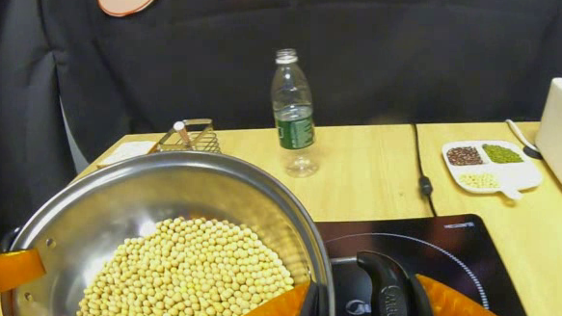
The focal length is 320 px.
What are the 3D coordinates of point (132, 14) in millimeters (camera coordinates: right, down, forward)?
(-407, -393, 643)

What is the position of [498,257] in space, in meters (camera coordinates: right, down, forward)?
(0.212, 0.121, 0.239)

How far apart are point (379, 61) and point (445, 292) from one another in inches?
23.30

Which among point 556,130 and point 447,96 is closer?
point 556,130

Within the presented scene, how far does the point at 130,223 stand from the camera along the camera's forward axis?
262 millimetres

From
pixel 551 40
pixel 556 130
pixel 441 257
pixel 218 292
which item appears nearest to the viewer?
pixel 218 292

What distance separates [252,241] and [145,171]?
0.12 metres

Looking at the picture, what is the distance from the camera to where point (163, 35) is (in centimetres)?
65.8

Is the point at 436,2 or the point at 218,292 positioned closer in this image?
the point at 218,292

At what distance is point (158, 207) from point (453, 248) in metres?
0.29

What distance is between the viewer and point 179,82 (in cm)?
72.2

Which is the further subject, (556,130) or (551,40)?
(551,40)

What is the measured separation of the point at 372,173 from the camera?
48.5cm

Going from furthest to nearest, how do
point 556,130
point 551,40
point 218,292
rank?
point 551,40, point 556,130, point 218,292

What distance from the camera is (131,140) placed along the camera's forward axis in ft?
2.58

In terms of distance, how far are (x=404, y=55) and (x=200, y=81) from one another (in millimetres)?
475

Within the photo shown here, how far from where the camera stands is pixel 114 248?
9.90 inches

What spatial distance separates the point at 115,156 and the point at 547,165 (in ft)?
2.87

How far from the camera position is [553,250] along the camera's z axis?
0.25 meters

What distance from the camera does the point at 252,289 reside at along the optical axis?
20.2 cm

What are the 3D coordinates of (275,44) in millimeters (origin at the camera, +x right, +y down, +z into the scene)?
(-22, -273, 625)

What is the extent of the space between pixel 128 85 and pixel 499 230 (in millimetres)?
895

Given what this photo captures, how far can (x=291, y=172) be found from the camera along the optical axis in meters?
0.53
